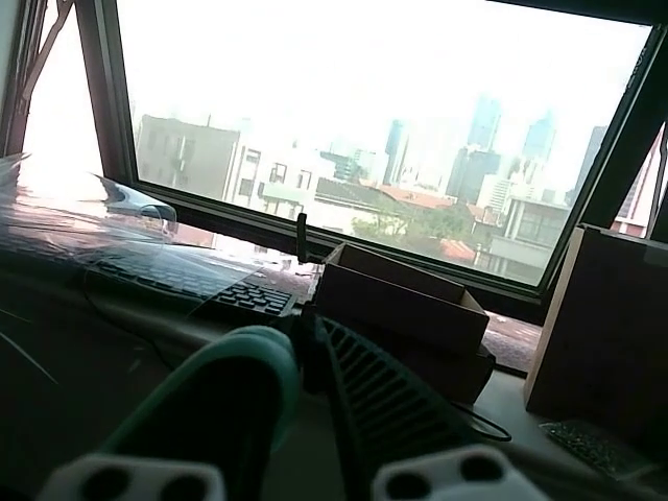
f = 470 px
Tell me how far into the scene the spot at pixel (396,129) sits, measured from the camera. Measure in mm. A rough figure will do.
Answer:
853 mm
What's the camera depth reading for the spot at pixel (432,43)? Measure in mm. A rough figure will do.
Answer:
783 mm
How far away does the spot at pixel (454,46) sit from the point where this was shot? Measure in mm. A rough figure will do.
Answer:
782 mm
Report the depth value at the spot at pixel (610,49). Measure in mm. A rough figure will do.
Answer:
761 mm
